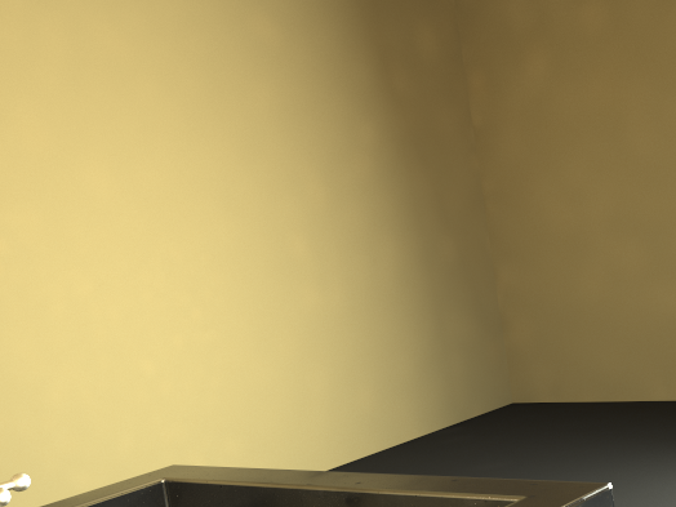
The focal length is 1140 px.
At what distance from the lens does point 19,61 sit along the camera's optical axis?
192 inches

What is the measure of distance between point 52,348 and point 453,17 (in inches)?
131

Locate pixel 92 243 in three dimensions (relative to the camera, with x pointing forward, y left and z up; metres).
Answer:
(5.00, 1.05, 0.04)

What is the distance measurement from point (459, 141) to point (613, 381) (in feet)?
5.52

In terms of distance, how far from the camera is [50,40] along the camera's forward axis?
4974 mm

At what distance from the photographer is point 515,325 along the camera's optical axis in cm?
687

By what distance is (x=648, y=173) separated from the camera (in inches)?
241

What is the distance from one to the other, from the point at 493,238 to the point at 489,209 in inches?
6.8

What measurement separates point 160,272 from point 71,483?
101 cm

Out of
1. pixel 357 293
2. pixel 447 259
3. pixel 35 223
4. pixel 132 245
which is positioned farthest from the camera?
pixel 447 259

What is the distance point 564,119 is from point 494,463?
2.16 meters

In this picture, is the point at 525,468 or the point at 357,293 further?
the point at 357,293

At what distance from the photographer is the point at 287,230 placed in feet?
19.0

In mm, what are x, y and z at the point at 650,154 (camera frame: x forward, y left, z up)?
(6101, -1685, 536)

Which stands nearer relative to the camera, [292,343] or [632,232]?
[292,343]

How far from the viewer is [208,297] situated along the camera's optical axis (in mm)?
5404

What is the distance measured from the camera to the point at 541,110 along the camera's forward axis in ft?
21.6

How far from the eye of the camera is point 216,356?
17.7 ft

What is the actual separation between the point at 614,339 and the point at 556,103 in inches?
54.4

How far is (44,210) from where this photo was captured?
4.87m

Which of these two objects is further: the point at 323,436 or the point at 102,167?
the point at 323,436

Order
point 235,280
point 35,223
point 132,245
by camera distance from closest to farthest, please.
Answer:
point 35,223 → point 132,245 → point 235,280

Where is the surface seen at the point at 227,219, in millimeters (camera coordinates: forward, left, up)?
(5535, 521, 156)
